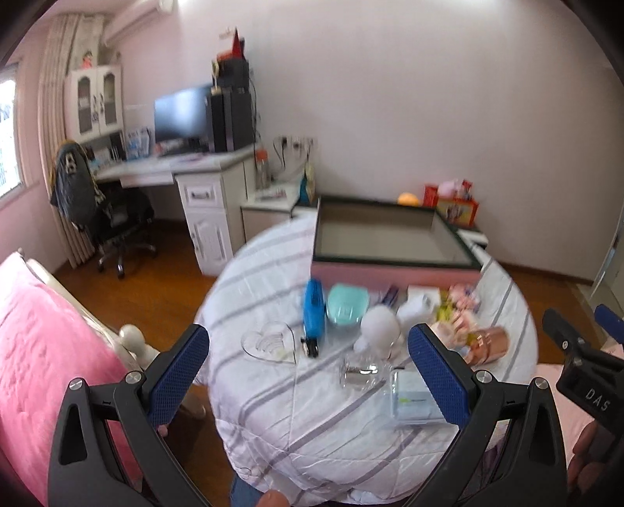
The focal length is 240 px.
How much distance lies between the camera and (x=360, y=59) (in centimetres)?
104.7

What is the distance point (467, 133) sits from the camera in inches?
44.56

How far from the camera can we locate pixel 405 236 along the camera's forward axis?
0.489m

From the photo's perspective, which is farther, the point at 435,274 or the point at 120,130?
the point at 120,130

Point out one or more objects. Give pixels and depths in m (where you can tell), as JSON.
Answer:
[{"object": "clear heart dish", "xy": [269, 343]}, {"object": "rose-gold cylinder", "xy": [490, 343], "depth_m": 0.215}, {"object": "small glass", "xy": [359, 373]}, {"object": "office chair", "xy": [109, 222], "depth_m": 1.240}, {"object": "striped cloth", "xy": [273, 394], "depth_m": 0.217}, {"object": "teal case", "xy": [347, 304], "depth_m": 0.286}]

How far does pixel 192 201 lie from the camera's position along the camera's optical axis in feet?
3.867

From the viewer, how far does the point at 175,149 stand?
1431 millimetres

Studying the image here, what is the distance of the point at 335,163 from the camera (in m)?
1.456

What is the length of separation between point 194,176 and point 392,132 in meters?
1.178

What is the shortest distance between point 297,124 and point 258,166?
366mm

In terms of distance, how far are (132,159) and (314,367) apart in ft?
7.520

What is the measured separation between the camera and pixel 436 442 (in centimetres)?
15.7

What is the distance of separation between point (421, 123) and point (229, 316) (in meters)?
1.501

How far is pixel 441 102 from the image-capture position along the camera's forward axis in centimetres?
107.6

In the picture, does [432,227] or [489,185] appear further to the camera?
[489,185]

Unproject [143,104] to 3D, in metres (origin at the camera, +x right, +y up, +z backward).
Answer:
(-1.403, 1.313, -1.394)

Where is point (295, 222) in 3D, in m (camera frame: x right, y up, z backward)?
(-0.026, 0.076, -0.531)
